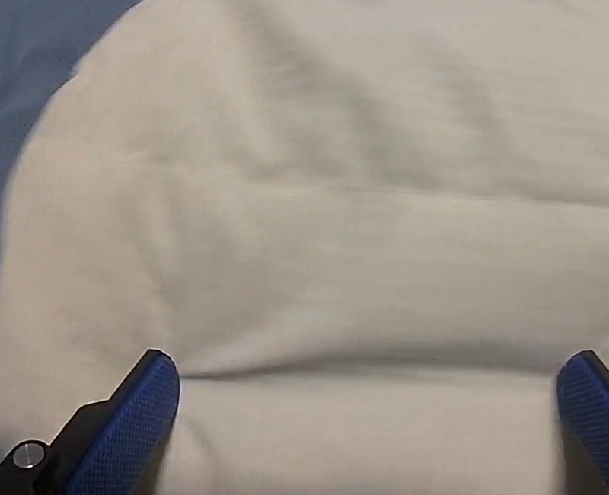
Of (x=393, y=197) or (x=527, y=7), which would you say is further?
(x=527, y=7)

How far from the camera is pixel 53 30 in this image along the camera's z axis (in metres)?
0.209

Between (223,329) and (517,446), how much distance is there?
77 mm

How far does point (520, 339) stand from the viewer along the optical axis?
10.3 cm

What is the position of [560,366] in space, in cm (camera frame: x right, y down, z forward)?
(6.3, 3.1, 10.2)

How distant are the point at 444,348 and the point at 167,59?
0.122 m

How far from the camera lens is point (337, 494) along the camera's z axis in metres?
0.096

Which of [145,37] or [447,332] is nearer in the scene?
[447,332]

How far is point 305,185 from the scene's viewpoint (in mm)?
120

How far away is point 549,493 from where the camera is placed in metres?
0.090

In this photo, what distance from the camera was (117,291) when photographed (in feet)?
0.397

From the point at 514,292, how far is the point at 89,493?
10.2 cm

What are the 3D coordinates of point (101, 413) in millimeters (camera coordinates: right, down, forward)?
(-42, 34, 86)

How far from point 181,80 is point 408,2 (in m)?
0.081

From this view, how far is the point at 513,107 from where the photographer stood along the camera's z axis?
4.71 inches

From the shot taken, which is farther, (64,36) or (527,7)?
(64,36)

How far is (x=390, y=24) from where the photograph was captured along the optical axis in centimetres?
13.7
